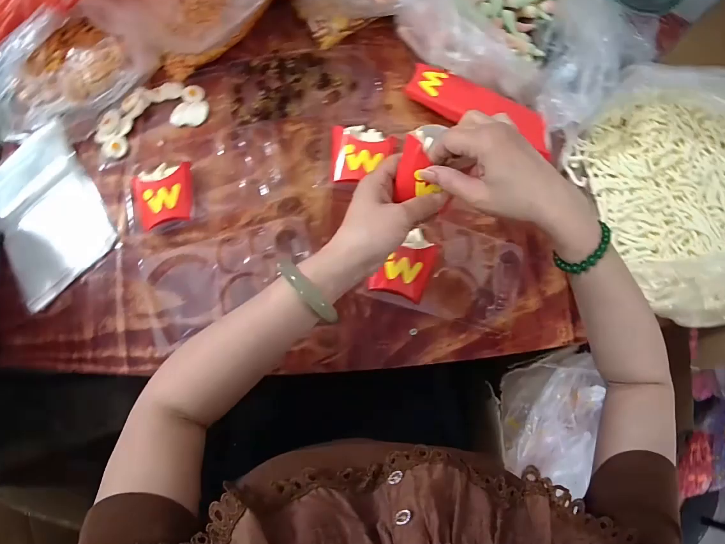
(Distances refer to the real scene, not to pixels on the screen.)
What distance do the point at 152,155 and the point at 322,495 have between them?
0.453 m

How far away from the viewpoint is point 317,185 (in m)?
0.459

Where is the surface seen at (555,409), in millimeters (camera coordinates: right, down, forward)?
(397, 280, 696)

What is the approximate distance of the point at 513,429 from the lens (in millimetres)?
736

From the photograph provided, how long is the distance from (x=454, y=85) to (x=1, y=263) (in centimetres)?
69.1

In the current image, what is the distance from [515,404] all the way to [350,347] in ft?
1.652

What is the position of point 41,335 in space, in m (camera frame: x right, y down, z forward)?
(-0.418, 0.085, 0.379)

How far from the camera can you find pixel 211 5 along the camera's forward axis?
15.22 inches

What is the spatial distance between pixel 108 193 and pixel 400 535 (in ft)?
1.637

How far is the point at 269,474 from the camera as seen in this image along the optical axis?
24.2 cm

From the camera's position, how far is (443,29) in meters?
0.447

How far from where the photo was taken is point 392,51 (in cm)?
53.1

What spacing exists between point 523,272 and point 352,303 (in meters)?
0.221

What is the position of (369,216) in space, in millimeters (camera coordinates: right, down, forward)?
(6, -46, 321)

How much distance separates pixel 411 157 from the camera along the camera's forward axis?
0.341 m

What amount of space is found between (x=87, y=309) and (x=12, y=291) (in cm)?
13.4

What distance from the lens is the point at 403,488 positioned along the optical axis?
234mm

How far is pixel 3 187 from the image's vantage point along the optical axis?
0.401 m
